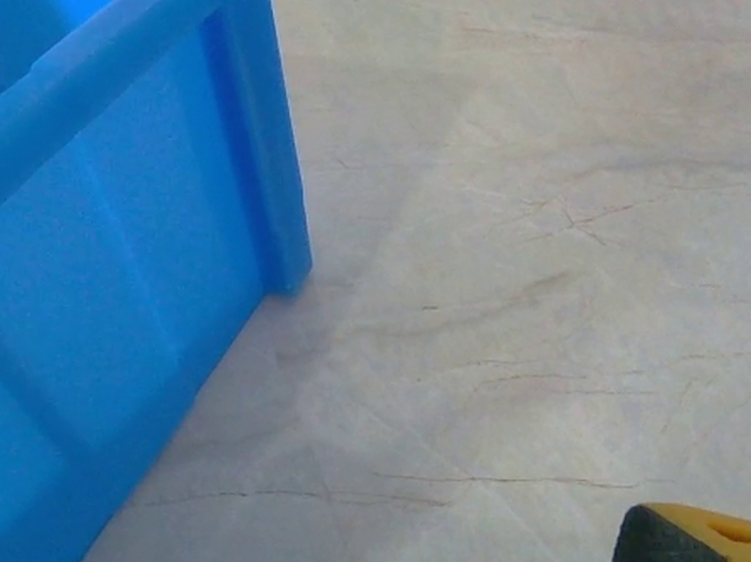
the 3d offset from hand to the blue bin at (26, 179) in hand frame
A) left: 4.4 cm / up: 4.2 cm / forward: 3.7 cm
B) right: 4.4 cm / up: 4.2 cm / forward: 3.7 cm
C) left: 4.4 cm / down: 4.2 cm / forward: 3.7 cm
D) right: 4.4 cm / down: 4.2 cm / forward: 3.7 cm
A)
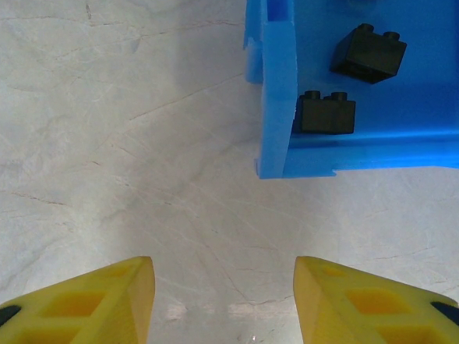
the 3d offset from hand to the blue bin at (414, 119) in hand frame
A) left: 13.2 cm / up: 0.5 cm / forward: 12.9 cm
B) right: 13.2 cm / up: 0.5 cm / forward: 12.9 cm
B)
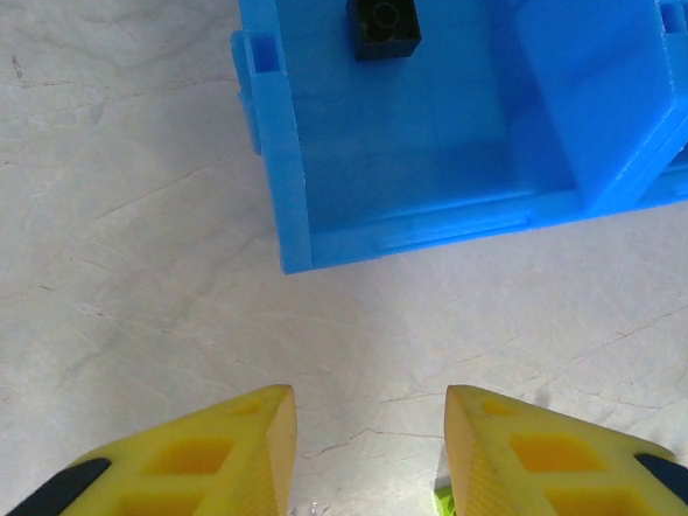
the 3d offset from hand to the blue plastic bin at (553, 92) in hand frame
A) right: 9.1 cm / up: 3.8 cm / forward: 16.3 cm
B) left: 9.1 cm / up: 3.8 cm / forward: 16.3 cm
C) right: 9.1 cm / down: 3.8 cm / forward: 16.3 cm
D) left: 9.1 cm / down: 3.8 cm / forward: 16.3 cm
A)
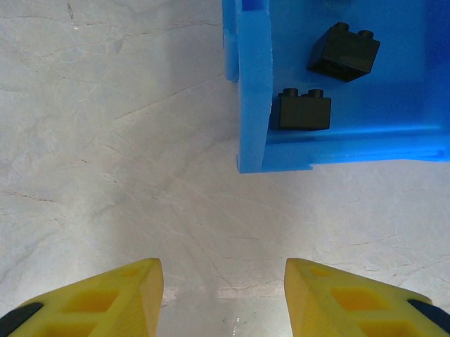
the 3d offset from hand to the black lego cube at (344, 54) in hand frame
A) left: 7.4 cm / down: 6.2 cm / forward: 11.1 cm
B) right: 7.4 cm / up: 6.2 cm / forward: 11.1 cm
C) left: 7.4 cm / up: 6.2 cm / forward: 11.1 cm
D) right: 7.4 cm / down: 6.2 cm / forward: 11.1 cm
B)
